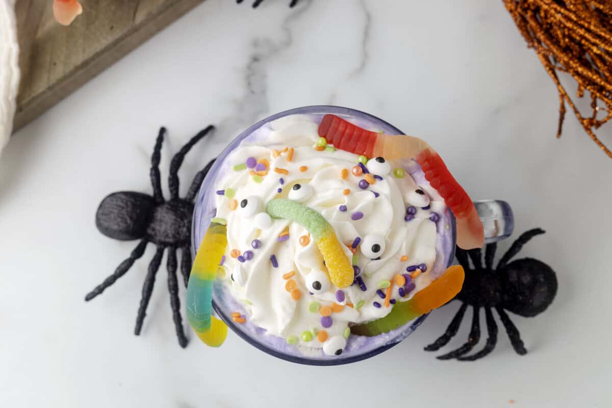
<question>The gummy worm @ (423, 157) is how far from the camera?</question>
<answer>Approx. 0.273 m</answer>
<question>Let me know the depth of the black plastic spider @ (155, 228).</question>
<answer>Approx. 0.331 m</answer>
